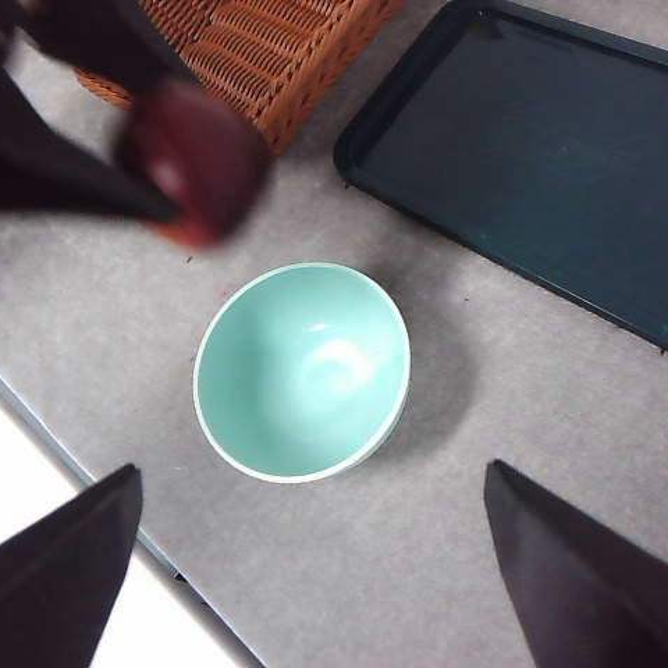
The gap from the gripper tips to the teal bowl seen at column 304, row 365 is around 26.1 cm.
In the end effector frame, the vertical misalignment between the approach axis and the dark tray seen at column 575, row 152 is 3.6 cm up.
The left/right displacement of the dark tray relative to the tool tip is 15.6 cm right.
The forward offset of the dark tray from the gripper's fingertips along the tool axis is 28.5 cm.
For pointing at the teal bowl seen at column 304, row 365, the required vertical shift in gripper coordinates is down.
